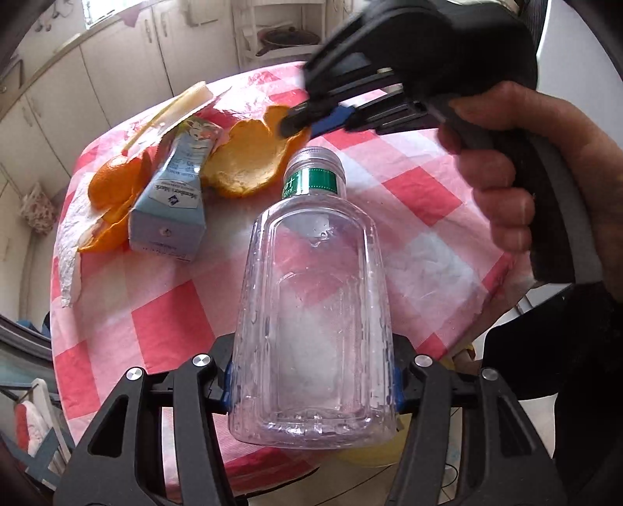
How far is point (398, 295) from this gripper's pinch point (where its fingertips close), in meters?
0.056

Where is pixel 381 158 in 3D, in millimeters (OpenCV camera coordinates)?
(68, -90, 209)

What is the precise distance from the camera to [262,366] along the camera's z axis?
7.1 centimetres

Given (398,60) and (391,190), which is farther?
(391,190)

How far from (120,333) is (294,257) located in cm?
13.8

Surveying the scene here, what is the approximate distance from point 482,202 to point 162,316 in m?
0.198

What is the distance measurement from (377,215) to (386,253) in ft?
0.110

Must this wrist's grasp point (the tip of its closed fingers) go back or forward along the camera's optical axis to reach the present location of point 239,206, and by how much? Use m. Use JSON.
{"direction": "forward", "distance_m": 0.046}

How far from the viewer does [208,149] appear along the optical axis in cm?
14.9

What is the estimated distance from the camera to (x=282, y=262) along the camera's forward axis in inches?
3.51

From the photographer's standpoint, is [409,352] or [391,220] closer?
[409,352]

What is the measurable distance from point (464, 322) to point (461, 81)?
0.458 ft

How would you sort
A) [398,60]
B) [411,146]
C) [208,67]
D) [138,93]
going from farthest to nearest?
[208,67] → [138,93] → [411,146] → [398,60]

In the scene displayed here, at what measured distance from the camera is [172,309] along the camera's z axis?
132 mm

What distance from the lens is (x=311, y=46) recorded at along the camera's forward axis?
31.56 inches

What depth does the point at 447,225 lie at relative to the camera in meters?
0.167

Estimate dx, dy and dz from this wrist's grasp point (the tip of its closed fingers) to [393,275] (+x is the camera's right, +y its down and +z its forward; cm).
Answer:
(5.3, -2.1, 1.6)

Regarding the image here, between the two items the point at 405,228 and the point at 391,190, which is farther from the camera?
the point at 391,190

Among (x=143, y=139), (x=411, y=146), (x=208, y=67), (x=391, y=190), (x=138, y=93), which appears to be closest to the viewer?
(x=143, y=139)

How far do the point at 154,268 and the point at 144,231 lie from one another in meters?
0.046

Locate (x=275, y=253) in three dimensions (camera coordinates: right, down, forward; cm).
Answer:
(-1.3, 0.0, 9.1)

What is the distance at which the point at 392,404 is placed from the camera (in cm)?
6.2

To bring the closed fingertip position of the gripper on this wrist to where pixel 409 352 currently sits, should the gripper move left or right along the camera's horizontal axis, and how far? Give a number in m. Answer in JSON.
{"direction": "right", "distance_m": 0.039}

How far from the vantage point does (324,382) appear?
0.069 meters

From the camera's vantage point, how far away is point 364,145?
219 millimetres

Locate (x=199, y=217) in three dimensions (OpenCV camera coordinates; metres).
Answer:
(-0.061, -0.020, 0.122)

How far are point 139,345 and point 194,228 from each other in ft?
0.284
